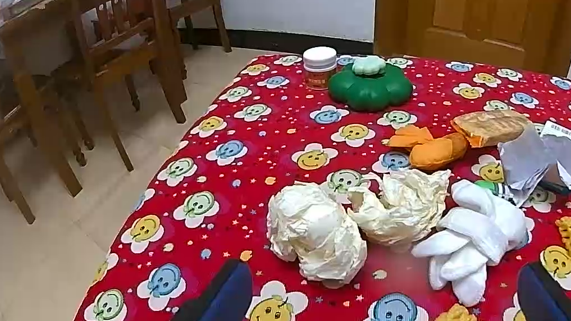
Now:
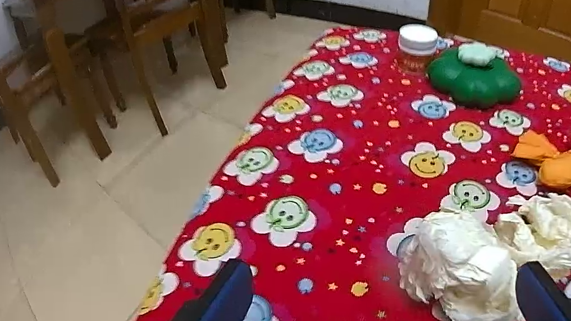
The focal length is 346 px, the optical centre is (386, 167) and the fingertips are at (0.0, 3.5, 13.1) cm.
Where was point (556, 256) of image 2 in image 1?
[390, 215]
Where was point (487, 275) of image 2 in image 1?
[311, 224]
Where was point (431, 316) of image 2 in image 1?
[298, 274]
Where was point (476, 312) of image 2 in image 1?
[319, 261]
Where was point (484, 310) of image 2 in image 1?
[323, 259]
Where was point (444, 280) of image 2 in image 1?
[287, 233]
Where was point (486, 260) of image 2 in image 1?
[314, 214]
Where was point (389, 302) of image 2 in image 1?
[266, 264]
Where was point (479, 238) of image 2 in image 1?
[315, 200]
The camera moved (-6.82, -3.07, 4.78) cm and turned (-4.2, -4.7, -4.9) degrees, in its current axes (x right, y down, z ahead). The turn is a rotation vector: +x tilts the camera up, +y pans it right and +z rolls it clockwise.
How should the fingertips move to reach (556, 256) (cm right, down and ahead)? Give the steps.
Same point in image 1: (390, 215)
Lens distortion: too large to triangulate
Estimated depth: about 16.6 cm
Right of the camera: about 9.1 cm
Down from the camera: about 4.8 cm
Offset = (right, down, depth) - fingertips = (9.1, 4.8, 16.6) - (0.0, 3.5, 13.1) = (9.1, 1.3, 3.5) cm
Between the fingers? no
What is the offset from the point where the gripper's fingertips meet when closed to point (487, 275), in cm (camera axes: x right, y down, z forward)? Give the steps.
Same point in image 1: (311, 224)
Lens distortion: small
Corrected for the turn = (311, 224) rotated by (4.2, 4.7, 4.9) degrees = (337, 192)
Shift in x = 337 - 487 = -150 px
Pixels from centre = 337 - 386 = -49 px
Depth = (focal length * move right - pixels from centre * move ahead) / shift = (346 * (-6.82) - (-49) * 4.78) / (-150) = (-2359.72 - (-234.22)) / (-150) = -2125.5 / (-150) = 14.2 cm
Right of the camera: about 4.4 cm
Down from the camera: about 4.7 cm
Offset = (right, down, depth) - fingertips = (4.4, 4.7, 14.2) - (0.0, 3.5, 13.1) = (4.4, 1.2, 1.1) cm
Between the fingers? maybe
